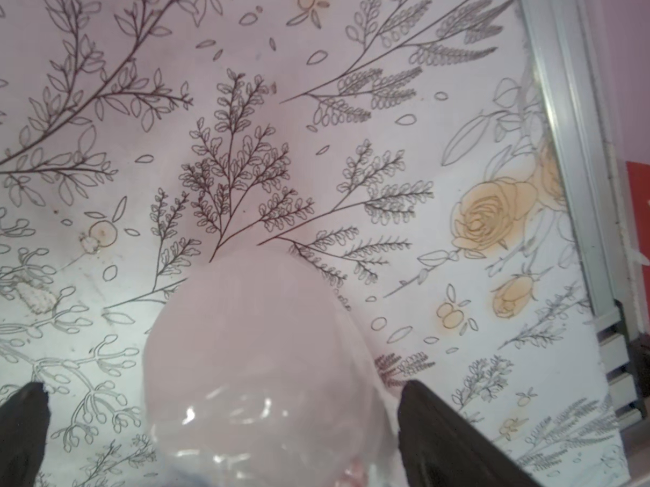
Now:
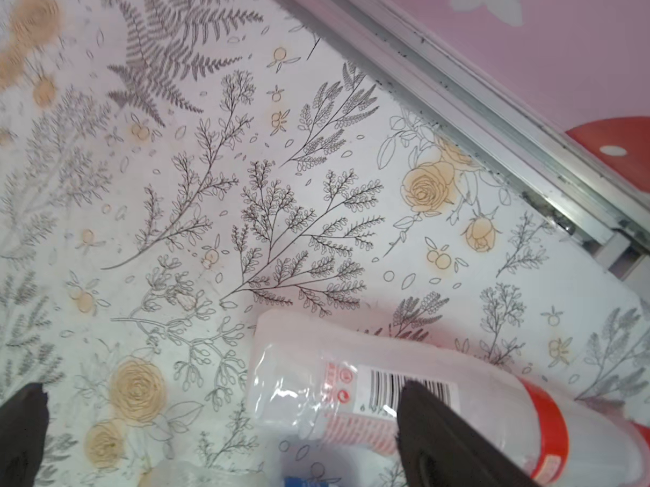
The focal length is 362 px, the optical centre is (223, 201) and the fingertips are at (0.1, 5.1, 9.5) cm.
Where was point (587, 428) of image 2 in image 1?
out of view
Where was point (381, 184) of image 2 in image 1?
[431, 191]
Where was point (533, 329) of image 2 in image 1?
[500, 406]
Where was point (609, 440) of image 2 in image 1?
out of view
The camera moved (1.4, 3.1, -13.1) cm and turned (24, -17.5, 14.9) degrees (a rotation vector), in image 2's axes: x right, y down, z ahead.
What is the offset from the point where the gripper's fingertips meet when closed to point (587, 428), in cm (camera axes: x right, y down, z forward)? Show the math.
Match in image 1: out of view, so can't triangulate
Estimated depth ≈ 17.2 cm
Right of the camera ≈ 17.4 cm
Down from the camera ≈ 10.1 cm
Offset = (right, down, depth) − fingertips = (17.4, 10.1, 17.2) − (0.1, 5.1, 9.5) = (17.3, 5.0, 7.7) cm
Between the fingers? no
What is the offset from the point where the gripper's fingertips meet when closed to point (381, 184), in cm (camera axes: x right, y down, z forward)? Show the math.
Match in image 1: (431, 191)
Lens distortion: small
Without the rotation = (431, 191) rotated by (-24, 17.5, -14.9) degrees = (643, 277)
Disparity in x = 643 − 381 = 262 px
Pixels from centre = 643 − 223 = 420 px
Depth = (focal length × move right − pixels from centre × move ahead) / disparity = (362 × 1.4 − 420 × (-13.1)) / 262 = (506.8 − (-5502)) / 262 = 6008.8 / 262 = 22.9 cm
Right of the camera = (x − centre x) × depth / focal length = (381 − 223) × 22.9 / 362 = 10.0 cm
Down from the camera = (y − centre y) × depth / focal length = (184 − 201) × 22.9 / 362 = -1.1 cm
Offset = (right, down, depth) − fingertips = (10.0, -1.1, 22.9) − (0.1, 5.1, 9.5) = (9.9, -6.2, 13.4) cm
Between the fingers? no
